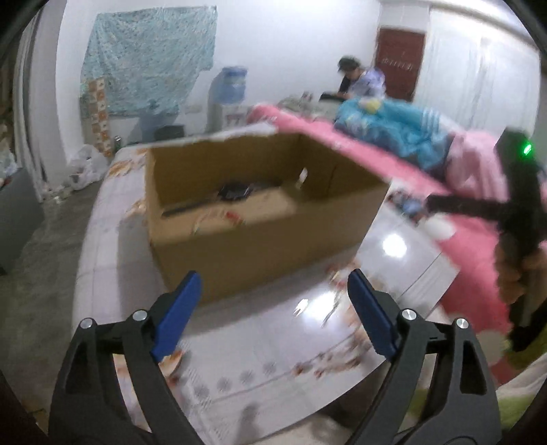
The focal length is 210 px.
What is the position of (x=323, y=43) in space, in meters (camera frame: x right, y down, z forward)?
(0.587, -2.112, 1.836)

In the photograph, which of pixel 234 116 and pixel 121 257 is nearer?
pixel 121 257

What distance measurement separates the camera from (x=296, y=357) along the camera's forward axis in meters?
0.181

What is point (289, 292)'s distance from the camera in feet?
0.800

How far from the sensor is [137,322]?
6.1 centimetres

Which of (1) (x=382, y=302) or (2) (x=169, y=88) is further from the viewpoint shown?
(2) (x=169, y=88)

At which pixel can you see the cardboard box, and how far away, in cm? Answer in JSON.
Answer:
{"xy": [260, 240], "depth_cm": 18.1}

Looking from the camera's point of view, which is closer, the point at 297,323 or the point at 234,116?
the point at 297,323

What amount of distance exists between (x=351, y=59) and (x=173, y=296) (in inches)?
83.33

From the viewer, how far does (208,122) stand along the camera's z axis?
6.488ft

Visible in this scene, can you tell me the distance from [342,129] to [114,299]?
2.923 ft

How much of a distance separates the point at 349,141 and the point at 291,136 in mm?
414

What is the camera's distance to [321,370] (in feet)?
0.555

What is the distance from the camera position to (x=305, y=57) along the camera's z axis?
6.150ft

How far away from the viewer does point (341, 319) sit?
0.220m

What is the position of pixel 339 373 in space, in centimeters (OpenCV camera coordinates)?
(6.7, 16.1, 16.7)

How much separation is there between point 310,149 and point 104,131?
1958 mm

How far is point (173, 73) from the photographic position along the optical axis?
4.822 ft
